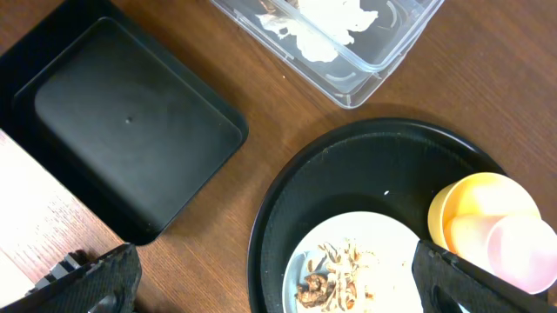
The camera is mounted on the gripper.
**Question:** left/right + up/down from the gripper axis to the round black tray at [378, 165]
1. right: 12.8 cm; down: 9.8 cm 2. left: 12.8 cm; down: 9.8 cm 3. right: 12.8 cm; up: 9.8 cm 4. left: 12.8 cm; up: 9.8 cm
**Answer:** 1

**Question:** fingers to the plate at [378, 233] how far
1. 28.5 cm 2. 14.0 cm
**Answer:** 1

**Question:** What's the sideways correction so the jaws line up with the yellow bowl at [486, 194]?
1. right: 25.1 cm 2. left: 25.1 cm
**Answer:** 1

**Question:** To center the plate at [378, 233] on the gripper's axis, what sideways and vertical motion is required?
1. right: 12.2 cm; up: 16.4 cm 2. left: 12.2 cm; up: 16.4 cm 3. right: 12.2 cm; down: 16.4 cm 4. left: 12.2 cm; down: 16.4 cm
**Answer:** 3

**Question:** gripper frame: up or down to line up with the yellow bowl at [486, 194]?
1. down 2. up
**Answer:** 1

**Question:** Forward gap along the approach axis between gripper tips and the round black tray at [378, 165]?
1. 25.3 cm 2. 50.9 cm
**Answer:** 1

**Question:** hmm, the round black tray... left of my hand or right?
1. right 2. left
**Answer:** 1

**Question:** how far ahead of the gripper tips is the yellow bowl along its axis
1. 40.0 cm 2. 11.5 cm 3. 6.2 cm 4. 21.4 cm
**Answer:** 4

